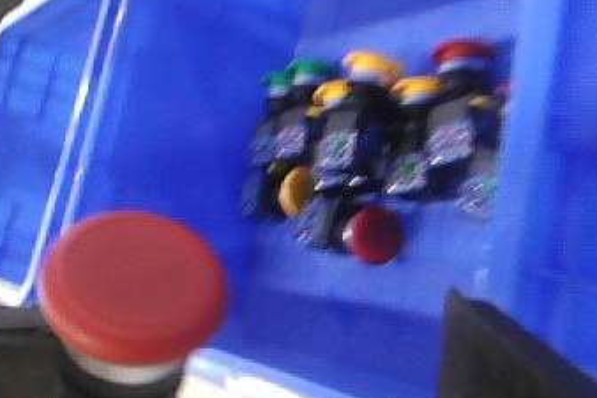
> Tell me whether the jaws would still fall short of the red button near (131, 283) once pushed 11 cm along their axis. Write 1 for yes and 0 for no.
0
> Is the red button near (131, 283) located on the left relative to the gripper in this image? Write 1 for yes and 0 for no.
1
